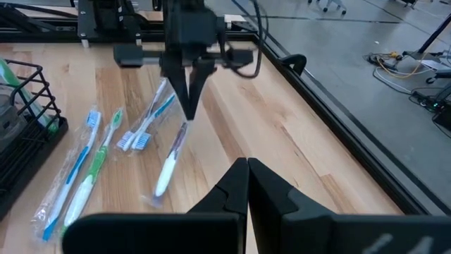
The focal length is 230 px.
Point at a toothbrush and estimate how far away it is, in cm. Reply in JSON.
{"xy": [94, 116], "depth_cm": 34.1}
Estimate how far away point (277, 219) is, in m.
0.06
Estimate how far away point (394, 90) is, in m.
2.49
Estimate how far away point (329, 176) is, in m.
0.37
